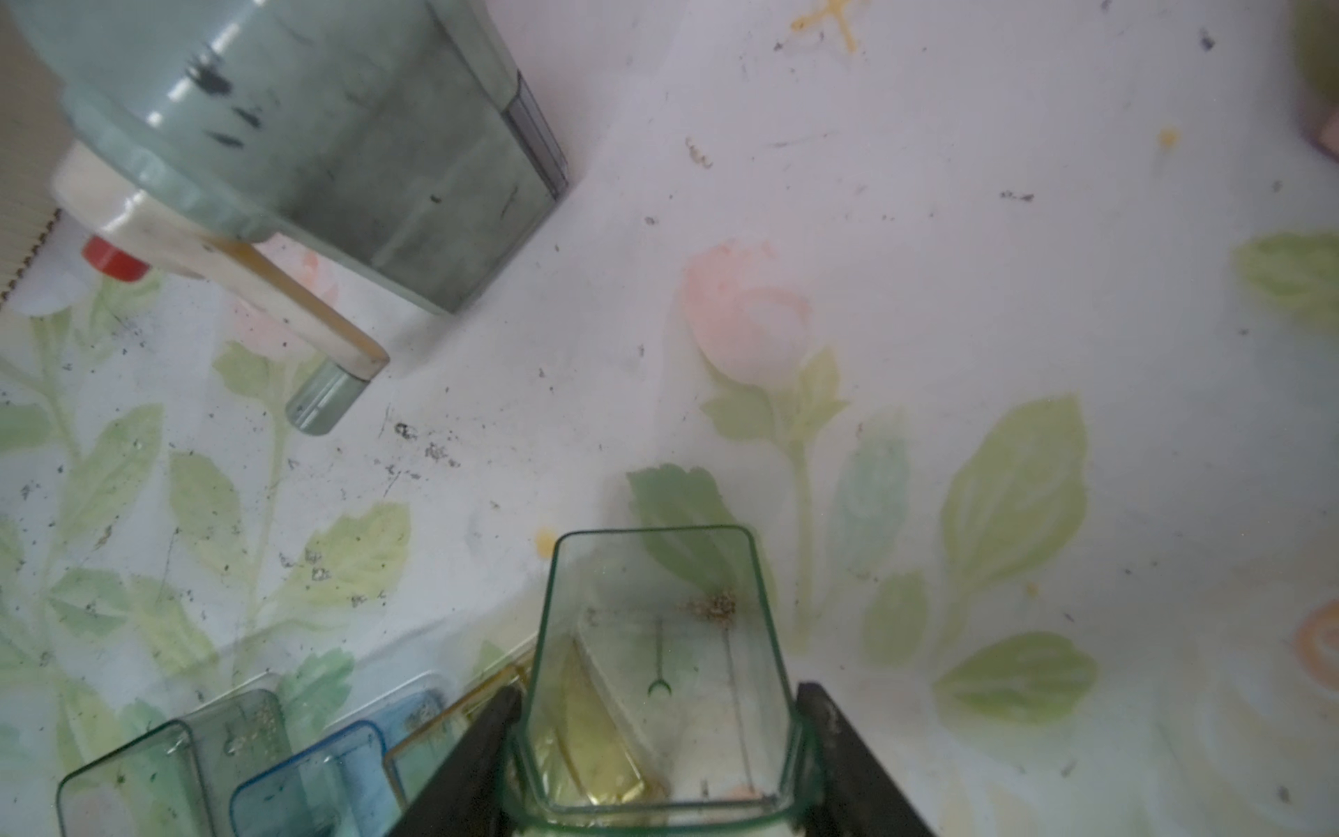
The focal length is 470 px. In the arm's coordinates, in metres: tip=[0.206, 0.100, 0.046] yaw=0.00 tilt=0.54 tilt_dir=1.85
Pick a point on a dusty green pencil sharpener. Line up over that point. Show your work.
Dusty green pencil sharpener: pixel (311, 145)
Where the gripper would land: (683, 631)
Offset right in the picture ≈ -0.062 m
Offset up in the picture ≈ 0.098 m
Picture right, in the arm's axes = (cos(yaw), sin(yaw)) = (cos(0.00), sin(0.00)) = (1.000, 0.000)
Picture up, in the arm's axes = (-sin(yaw), cos(yaw)) = (0.000, 1.000)
Move = offset right · picture right + offset up · picture up = -0.062 · (1.000, 0.000) + 0.098 · (0.000, 1.000) = (-0.062, 0.098) m
New position = tip + move = (0.206, 0.100) + (-0.062, 0.098) = (0.144, 0.198) m
Length of the move = √((-0.062)² + 0.098²) = 0.116 m
Lined up before moving (within 0.02 m)? 0.116 ≥ 0.02, so no
